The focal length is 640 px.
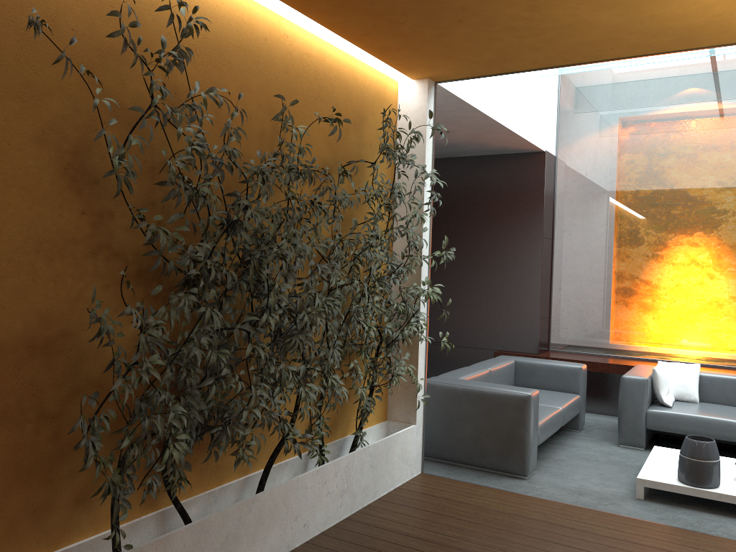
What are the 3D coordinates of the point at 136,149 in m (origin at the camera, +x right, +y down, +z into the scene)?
(-1.03, -0.56, 2.82)

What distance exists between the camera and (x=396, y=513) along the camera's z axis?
4.07m

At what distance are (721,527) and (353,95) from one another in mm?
3680

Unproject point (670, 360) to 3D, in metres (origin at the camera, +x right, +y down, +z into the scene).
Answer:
(3.44, 0.96, 7.23)

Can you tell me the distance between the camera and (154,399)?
8.34ft

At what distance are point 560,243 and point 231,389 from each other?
18.6 ft

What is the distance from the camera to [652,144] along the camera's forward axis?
24.1 feet

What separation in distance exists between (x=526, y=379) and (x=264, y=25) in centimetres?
451

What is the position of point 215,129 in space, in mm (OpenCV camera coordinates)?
(-775, -742, 3233)

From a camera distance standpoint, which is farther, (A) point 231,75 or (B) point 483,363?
(B) point 483,363

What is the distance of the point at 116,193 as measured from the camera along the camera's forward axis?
2741 mm

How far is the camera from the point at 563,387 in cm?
639

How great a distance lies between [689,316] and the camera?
7.14 meters

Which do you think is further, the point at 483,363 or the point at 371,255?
the point at 483,363

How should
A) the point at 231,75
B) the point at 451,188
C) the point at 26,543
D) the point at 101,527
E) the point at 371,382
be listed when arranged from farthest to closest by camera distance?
the point at 451,188 > the point at 371,382 > the point at 231,75 > the point at 101,527 > the point at 26,543

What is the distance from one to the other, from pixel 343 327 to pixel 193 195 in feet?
4.51

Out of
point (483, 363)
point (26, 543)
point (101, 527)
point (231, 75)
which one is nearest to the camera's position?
point (26, 543)

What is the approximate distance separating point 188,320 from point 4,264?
70 centimetres

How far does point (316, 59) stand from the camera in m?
3.96

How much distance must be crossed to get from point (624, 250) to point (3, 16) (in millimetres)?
6788

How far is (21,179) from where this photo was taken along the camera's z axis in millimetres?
2385

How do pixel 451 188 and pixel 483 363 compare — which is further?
pixel 451 188

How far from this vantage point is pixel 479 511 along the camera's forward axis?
4.15m
